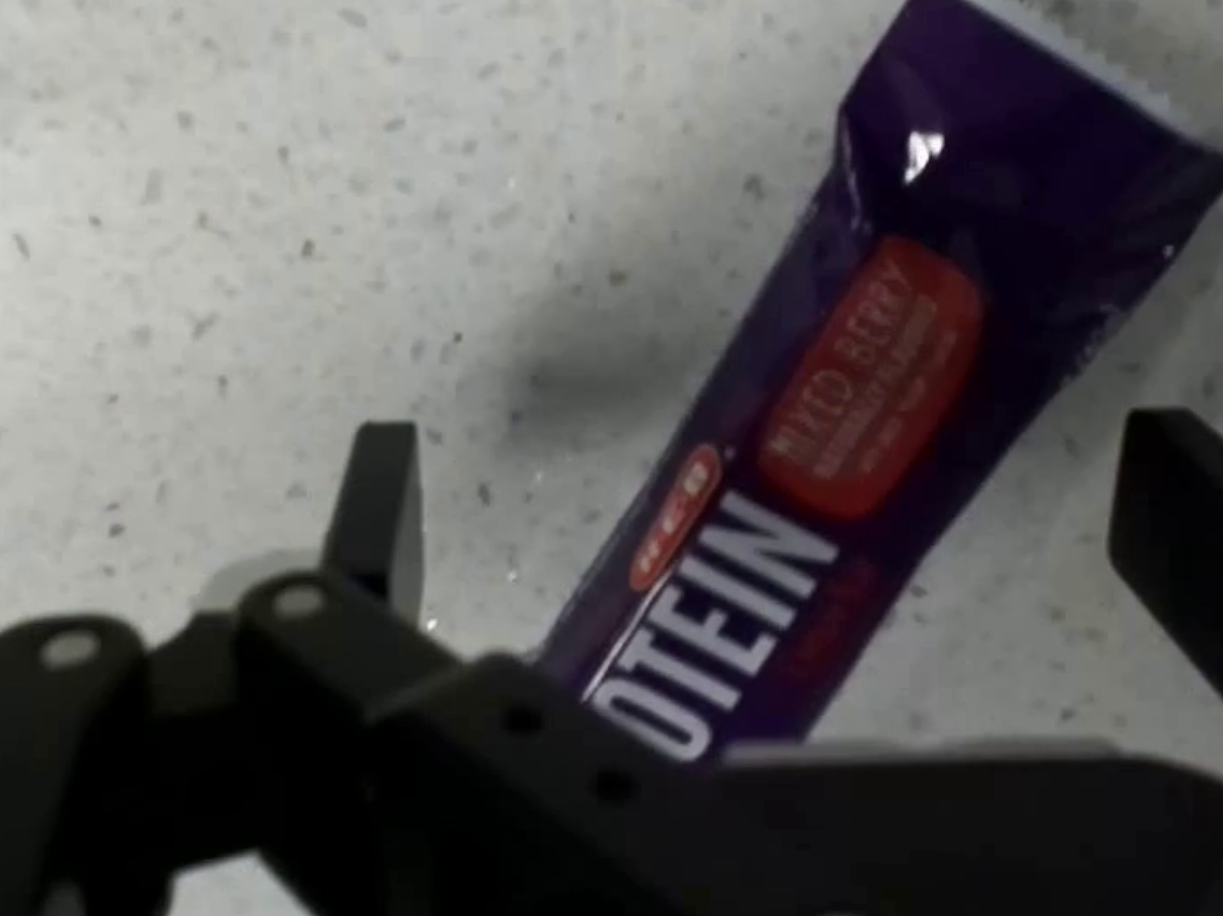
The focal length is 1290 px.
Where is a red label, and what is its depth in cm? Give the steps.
Position in the image: (871, 392)
Edges: (801, 505), (950, 264)
Span in the image = √((950 - 801)² + (505 - 264)²) = 283 px
Physical span ≈ 3.6 cm
Distance from the camera = focal length × physical span / span in the image = 1290 × 3.6 / 283 = 16.4 cm
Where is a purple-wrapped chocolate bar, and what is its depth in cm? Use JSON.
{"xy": [1012, 197], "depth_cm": 16.0}
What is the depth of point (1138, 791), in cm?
9.1
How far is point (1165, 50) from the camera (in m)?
0.17
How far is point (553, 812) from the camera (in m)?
0.08
